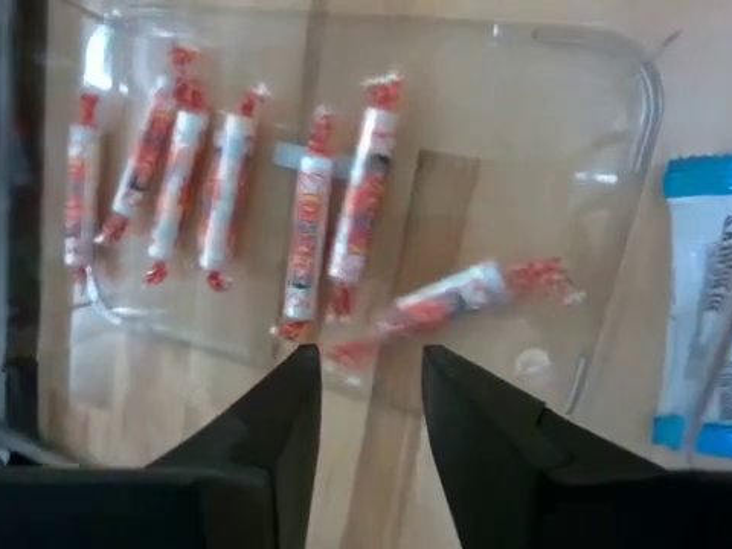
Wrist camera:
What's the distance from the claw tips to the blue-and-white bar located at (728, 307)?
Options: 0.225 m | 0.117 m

0.117 m

